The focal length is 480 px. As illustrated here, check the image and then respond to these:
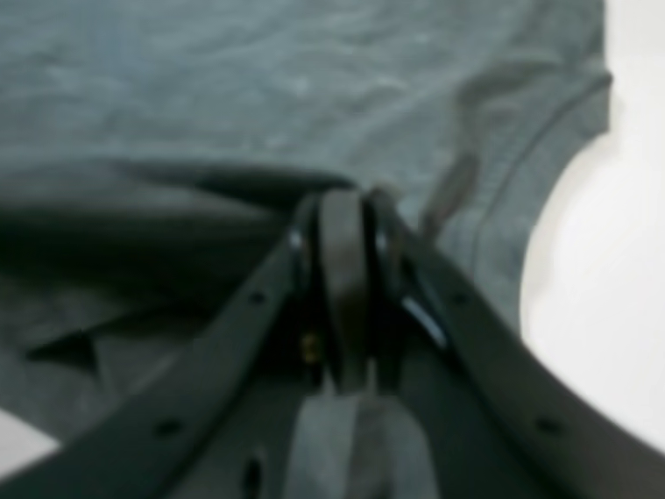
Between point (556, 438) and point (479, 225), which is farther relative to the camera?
point (479, 225)

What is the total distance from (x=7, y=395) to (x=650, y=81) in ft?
0.944

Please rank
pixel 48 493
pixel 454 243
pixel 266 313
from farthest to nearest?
pixel 454 243
pixel 266 313
pixel 48 493

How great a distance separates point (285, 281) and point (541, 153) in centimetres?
13.7

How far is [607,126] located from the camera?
19.5 cm

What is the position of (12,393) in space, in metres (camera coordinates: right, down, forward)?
(-0.116, 0.053, 0.181)

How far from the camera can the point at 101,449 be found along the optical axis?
5.5cm

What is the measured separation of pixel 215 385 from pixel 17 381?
15.7 cm

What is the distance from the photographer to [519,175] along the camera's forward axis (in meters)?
0.180

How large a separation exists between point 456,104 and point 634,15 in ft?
0.339

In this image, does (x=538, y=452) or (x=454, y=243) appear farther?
(x=454, y=243)

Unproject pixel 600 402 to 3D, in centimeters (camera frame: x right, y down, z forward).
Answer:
(10.3, 5.9, 17.6)

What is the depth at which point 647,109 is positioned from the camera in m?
0.200

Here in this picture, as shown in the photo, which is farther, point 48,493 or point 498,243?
point 498,243

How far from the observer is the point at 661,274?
184mm

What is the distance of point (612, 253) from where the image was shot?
0.188 meters

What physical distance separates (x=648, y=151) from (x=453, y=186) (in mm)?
93

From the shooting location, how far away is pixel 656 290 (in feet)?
0.601

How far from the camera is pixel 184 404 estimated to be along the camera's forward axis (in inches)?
2.46

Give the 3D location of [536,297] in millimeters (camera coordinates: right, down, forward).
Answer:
(82, 19, 187)

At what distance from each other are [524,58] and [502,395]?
17.1 centimetres

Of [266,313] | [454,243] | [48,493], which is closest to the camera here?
[48,493]

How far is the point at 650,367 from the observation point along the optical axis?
17.7 centimetres
